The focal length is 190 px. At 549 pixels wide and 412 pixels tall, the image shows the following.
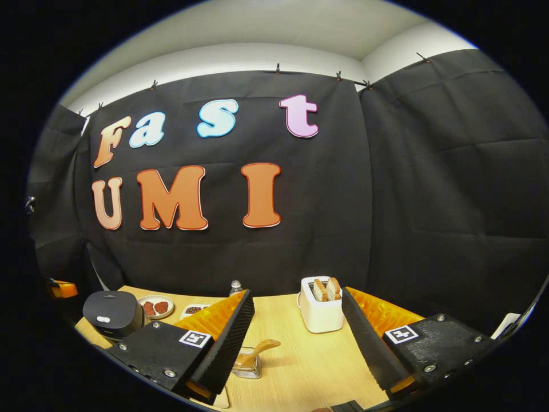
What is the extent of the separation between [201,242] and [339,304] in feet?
2.03

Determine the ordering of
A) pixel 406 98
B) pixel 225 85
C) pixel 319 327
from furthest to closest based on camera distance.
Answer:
pixel 225 85 > pixel 406 98 > pixel 319 327

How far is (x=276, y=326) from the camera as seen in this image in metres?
0.51

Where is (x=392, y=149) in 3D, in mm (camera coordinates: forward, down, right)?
(682, -309, 542)

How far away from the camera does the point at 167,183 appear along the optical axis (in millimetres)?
706

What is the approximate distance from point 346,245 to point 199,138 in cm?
89.6

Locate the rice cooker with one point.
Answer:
[112,313]

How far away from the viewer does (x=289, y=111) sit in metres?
0.76

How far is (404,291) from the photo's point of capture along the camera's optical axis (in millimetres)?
566

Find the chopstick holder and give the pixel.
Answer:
(247, 366)

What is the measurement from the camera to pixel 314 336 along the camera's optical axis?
1.429 ft

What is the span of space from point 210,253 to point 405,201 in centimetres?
89.6

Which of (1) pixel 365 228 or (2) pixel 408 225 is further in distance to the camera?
(1) pixel 365 228

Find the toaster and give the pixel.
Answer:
(321, 306)

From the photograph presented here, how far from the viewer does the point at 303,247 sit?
0.81m

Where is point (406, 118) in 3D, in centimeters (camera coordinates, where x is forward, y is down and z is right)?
(58.0, -46.7, 58.9)

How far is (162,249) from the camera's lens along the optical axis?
2.394 ft

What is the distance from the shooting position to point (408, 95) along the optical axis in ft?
1.73

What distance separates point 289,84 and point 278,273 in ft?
3.53

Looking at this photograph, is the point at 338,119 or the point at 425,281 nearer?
the point at 425,281
